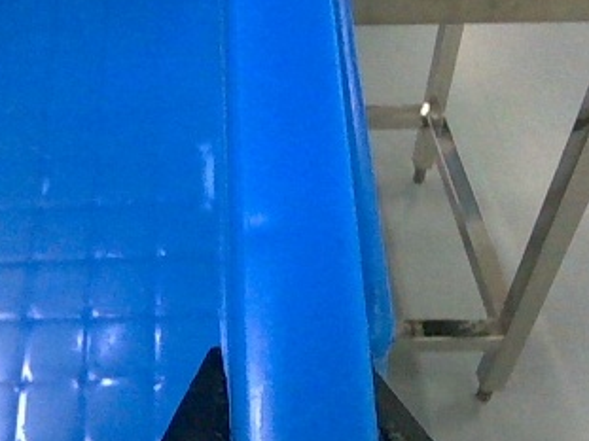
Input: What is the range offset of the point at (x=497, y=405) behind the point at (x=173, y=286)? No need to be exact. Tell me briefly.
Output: Approximately 110 cm.
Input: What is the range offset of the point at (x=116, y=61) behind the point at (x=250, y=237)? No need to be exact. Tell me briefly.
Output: Approximately 20 cm.
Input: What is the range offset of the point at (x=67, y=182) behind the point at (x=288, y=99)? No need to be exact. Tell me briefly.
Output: Approximately 17 cm.
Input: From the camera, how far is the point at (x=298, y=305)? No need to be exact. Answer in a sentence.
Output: The camera is 9 cm from the point at (x=298, y=305).
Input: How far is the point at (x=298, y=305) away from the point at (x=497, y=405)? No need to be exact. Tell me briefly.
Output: roughly 135 cm
